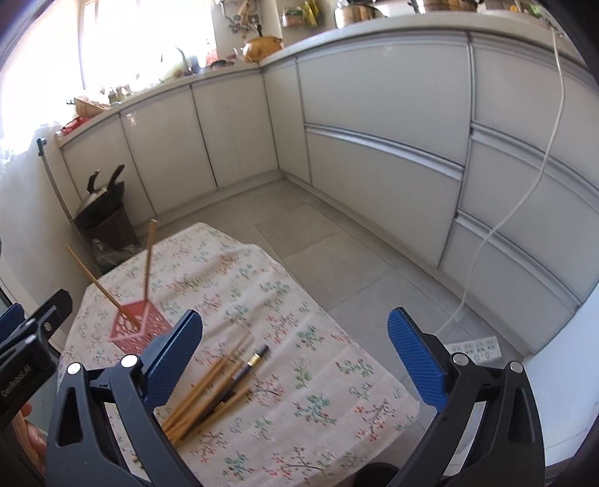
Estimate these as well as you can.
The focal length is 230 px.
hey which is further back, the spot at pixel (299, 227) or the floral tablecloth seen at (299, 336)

The more distant is the spot at pixel (299, 227).

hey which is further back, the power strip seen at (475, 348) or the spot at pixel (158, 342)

The more distant is the power strip seen at (475, 348).

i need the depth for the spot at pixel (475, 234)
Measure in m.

I'd estimate 0.437 metres.

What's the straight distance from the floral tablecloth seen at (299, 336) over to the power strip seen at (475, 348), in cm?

My estimate is 50.8 centimetres.

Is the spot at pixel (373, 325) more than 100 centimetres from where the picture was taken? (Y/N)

N

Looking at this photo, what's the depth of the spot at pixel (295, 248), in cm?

Approximately 91.4 centimetres.

